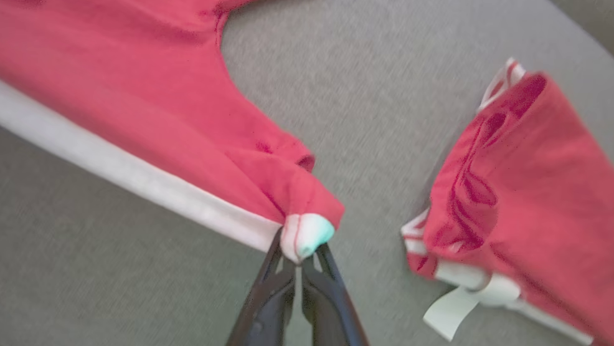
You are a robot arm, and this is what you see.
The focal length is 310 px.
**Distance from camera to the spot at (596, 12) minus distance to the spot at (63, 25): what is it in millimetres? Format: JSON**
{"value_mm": 227}

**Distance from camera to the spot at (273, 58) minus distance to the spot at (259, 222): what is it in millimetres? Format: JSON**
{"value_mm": 101}

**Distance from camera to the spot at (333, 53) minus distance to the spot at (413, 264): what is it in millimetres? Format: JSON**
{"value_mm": 31}

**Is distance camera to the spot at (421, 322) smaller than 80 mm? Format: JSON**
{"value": false}

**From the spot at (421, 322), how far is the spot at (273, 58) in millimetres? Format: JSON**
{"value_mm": 199}

